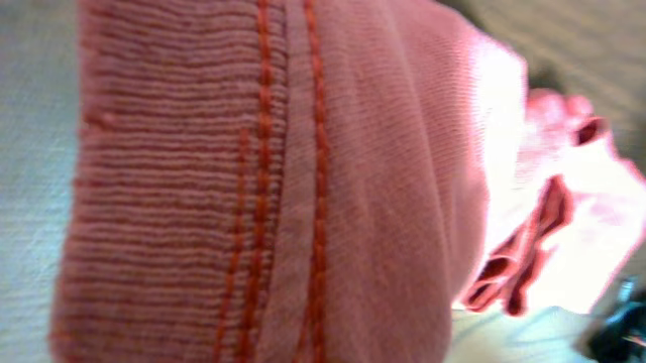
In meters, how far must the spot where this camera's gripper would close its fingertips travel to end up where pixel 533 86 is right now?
0.219

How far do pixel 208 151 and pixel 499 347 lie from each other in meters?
0.379

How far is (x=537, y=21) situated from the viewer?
20.7 cm

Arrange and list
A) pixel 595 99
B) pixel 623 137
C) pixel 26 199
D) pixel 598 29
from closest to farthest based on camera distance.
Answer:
pixel 26 199 < pixel 598 29 < pixel 595 99 < pixel 623 137

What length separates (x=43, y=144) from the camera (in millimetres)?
129

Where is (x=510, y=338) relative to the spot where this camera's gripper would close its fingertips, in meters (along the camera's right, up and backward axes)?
(0.192, -0.129, -0.242)

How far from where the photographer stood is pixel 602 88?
25.6 centimetres

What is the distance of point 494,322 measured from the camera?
0.312 meters

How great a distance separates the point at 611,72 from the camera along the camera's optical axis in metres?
0.254

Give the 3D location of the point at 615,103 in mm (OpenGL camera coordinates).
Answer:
(240, 65, -269)

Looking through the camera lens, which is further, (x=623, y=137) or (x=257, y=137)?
(x=623, y=137)

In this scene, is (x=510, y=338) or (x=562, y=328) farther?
(x=562, y=328)

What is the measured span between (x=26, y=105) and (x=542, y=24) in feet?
0.912

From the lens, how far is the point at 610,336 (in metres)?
0.410

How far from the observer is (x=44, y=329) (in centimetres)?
15.3

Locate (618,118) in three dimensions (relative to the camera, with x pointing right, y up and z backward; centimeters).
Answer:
(25.1, 5.5, -27.8)

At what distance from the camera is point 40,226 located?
0.455ft

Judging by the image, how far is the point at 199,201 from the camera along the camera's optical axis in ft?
0.201

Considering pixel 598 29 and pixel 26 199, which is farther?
pixel 598 29

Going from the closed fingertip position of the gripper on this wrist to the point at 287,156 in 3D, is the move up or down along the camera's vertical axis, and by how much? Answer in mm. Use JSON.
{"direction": "up", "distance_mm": 39}

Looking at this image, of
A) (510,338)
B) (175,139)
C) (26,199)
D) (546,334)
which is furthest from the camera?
(546,334)

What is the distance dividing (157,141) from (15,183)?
117mm

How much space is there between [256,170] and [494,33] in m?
0.196

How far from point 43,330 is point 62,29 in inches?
5.34

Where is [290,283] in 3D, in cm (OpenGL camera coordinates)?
(-0.7, -2.0, -6.5)

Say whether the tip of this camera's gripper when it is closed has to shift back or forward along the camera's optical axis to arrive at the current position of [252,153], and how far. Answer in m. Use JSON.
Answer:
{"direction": "back", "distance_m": 0.031}
